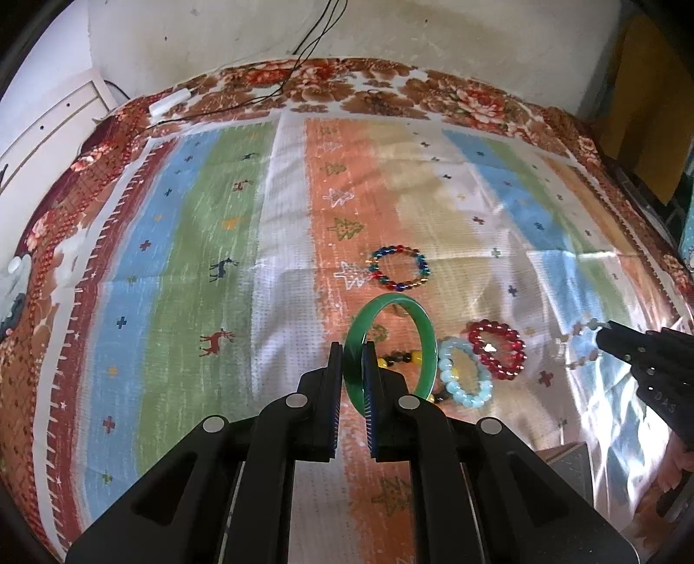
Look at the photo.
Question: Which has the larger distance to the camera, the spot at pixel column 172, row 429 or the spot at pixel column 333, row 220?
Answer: spot at pixel column 333, row 220

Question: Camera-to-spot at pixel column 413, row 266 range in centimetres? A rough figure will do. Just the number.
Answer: 30

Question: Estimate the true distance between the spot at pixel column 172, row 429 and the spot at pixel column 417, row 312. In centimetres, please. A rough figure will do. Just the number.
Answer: 22

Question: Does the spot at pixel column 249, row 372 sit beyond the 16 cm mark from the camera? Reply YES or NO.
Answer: YES

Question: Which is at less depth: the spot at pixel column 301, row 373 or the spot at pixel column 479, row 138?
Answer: spot at pixel column 301, row 373

